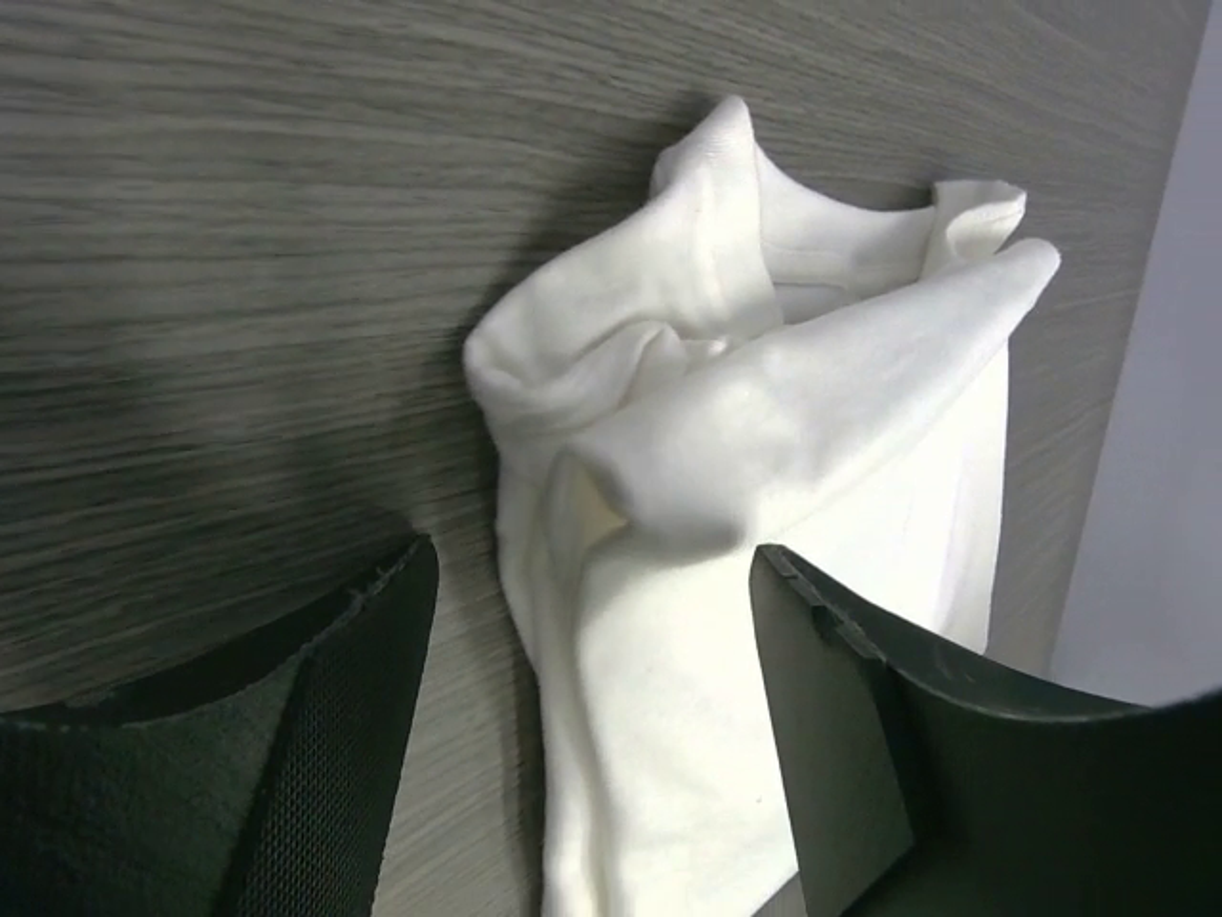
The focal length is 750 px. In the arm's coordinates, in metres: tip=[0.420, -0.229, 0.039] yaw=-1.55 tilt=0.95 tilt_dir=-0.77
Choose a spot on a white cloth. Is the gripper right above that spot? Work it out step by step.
White cloth: at (766, 362)
Going straight down, the gripper lands at: (595, 554)
Error right in the picture ≈ 0.047 m
Error up in the picture ≈ 0.034 m
Picture right, in the arm's axes = (cos(yaw), sin(yaw)) = (cos(-1.55), sin(-1.55)) = (0.021, -1.000)
Picture up, in the arm's axes = (-sin(yaw), cos(yaw)) = (1.000, 0.021)
Move = error right × picture right + error up × picture up = 0.047 × (0.021, -1.000) + 0.034 × (1.000, 0.021) = (0.035, -0.046) m
Goal = tip + move = (0.420, -0.229) + (0.035, -0.046) = (0.455, -0.275) m
Length of the move = √(0.035² + (-0.046)²) = 0.058 m
Lined up (within 0.02 m)? 0.058 ≥ 0.02, so no
